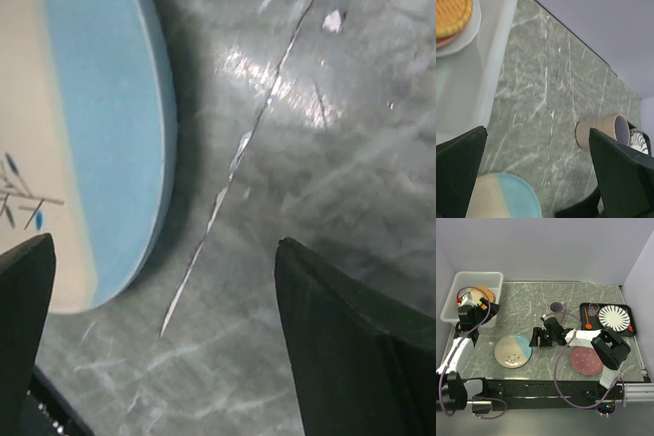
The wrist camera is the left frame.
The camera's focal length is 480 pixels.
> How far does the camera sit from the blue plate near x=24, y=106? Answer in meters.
~0.208 meters
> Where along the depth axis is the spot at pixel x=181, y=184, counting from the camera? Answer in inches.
~7.1 inches
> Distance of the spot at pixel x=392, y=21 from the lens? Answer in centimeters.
~12.3 centimeters
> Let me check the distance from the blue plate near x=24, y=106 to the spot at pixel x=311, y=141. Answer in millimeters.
~134 millimeters
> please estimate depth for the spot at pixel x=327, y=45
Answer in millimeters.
~134 millimeters
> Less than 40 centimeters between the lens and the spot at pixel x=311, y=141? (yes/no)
yes
